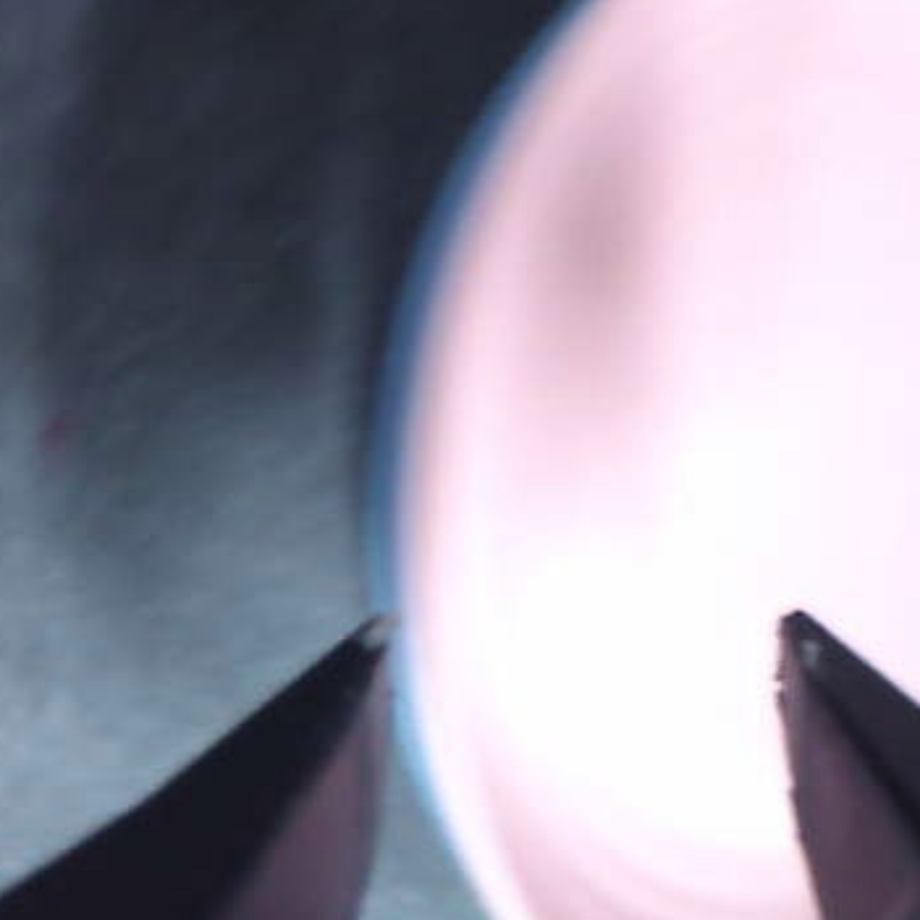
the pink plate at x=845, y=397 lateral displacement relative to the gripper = right 1.8 inches
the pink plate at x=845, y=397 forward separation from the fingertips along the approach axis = 4.0 inches
